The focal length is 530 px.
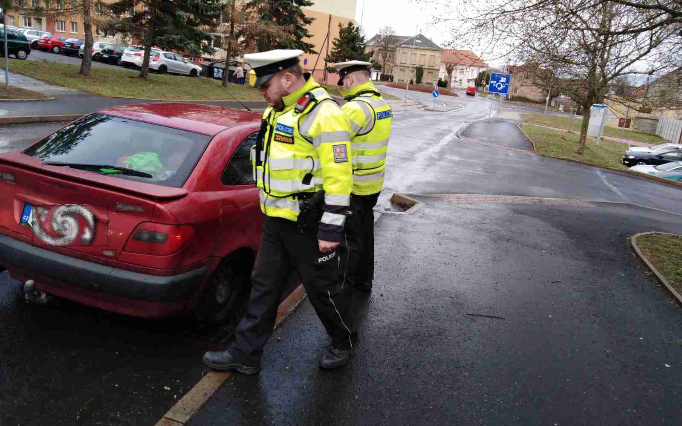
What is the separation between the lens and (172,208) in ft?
10.7

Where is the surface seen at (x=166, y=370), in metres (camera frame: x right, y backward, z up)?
(-1.10, -3.31, -0.99)

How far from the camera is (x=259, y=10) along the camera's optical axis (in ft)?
112

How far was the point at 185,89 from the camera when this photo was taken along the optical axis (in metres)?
24.6

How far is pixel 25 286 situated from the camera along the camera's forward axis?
3551 millimetres

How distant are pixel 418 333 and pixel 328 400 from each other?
50.7 inches

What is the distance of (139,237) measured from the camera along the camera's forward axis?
3236 mm

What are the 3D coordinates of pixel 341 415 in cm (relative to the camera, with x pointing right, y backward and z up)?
(0, -308, -119)

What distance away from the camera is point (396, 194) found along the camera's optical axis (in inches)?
372

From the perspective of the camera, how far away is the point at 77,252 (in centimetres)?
331

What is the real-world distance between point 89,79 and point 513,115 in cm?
3921

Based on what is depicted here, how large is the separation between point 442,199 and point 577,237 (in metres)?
2.49

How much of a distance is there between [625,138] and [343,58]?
1019 inches

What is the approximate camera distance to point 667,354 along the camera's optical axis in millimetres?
4359

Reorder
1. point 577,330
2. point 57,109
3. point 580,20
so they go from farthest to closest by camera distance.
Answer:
point 57,109 > point 580,20 > point 577,330

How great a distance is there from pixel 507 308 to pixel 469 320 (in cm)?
55

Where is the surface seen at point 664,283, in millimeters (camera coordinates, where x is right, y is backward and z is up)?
(3716, -6035, -805)

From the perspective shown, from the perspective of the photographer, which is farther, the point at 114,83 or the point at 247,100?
the point at 247,100

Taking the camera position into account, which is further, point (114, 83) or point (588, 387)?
point (114, 83)

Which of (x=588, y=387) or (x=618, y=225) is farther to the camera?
(x=618, y=225)

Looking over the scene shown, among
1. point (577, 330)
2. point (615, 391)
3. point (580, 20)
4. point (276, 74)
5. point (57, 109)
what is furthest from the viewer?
point (57, 109)

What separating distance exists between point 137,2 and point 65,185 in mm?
24005

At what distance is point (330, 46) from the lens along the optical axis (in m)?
61.0
